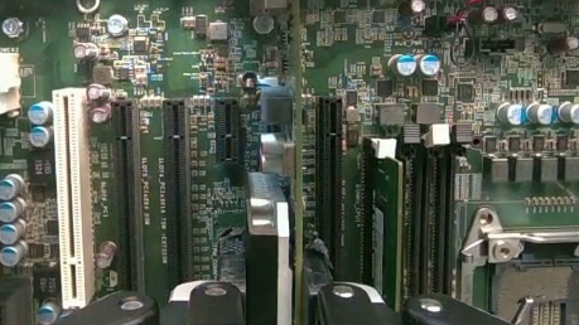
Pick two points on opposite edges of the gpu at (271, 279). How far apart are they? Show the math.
True span ≈ 1.2 cm
Endpoints: (246, 279), (292, 279)
Span in the image = 292 − 246 = 46 px
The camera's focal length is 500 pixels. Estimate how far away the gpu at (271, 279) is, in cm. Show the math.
Depth = focal length × true span ÷ span in the image = 500 × 1.2 ÷ 46 = 13.0 cm
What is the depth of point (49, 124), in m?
0.197
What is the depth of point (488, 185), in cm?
20.7
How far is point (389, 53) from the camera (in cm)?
20.2
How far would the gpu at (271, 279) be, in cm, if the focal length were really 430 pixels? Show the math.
Depth = focal length × true span ÷ span in the image = 430 × 1.2 ÷ 46 = 11.2 cm
